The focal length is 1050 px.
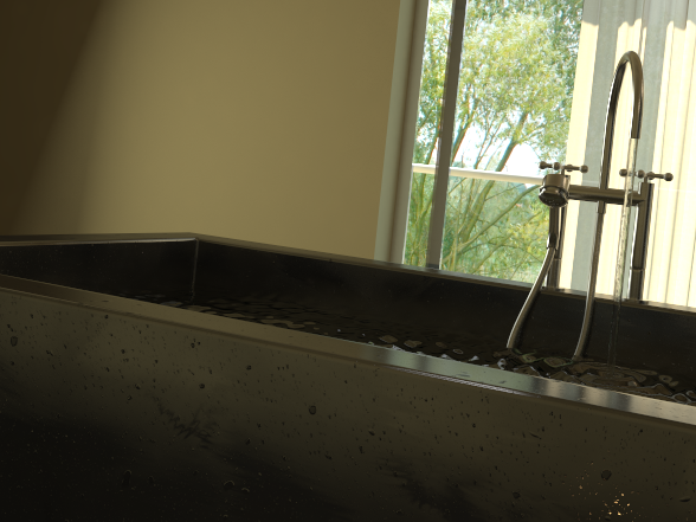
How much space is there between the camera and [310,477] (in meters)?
1.15

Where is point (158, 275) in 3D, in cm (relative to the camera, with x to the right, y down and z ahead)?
(-41, 3, 231)

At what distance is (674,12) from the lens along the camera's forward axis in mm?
3994

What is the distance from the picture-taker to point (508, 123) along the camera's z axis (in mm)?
4544

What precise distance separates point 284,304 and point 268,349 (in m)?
1.11

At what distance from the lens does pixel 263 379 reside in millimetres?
1177

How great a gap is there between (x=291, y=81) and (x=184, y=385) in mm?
3767

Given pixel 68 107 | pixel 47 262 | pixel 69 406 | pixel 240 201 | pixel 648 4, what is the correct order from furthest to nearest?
1. pixel 68 107
2. pixel 240 201
3. pixel 648 4
4. pixel 47 262
5. pixel 69 406

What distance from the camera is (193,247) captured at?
2410mm

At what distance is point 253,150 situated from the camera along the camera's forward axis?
196 inches

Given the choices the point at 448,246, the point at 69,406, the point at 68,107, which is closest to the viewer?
the point at 69,406

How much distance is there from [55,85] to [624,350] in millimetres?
4305

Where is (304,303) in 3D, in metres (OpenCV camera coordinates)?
(-0.09, 0.09, 2.28)

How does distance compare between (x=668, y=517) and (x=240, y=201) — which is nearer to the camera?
(x=668, y=517)

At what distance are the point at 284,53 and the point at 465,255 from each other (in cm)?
127

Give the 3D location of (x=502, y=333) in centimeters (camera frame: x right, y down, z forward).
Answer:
(30, 14, 207)

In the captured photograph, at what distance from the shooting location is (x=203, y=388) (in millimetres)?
1216

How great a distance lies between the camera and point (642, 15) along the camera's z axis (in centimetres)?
404

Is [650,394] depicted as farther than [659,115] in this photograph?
No

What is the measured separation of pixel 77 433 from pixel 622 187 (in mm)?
3193

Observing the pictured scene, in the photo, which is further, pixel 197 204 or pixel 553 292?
pixel 197 204

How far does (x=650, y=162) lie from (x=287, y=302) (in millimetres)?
2236

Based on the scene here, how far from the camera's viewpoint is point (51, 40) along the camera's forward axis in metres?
5.57
